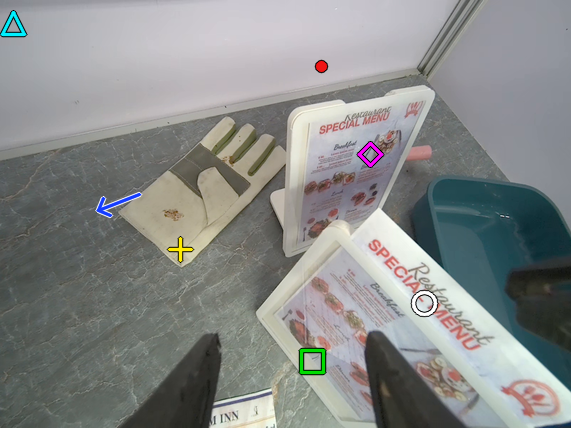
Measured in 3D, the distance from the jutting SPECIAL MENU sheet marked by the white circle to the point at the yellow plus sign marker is 12.5 inches.
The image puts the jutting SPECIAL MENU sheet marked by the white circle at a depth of 5.5 inches.
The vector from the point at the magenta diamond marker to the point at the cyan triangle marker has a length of 17.9 inches.
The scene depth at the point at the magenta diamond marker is 11.2 inches.
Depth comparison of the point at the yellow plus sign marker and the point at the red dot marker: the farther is the point at the red dot marker.
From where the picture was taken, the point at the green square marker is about 10.8 inches away.
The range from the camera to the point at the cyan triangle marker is 11.4 inches.
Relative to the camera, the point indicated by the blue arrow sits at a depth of 14.3 inches.
